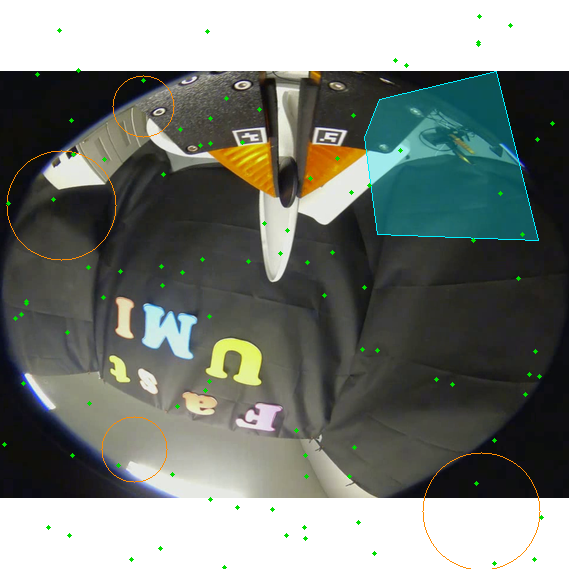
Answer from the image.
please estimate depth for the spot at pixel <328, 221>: 0.444 m
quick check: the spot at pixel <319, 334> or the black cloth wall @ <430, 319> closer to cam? the black cloth wall @ <430, 319>
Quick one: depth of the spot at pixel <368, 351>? 0.841 m
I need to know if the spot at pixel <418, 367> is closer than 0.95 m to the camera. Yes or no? yes
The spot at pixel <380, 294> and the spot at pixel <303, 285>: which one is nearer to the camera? the spot at pixel <380, 294>
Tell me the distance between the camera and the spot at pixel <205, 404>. 1.041 m
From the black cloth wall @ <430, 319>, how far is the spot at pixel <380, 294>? 0.287 m
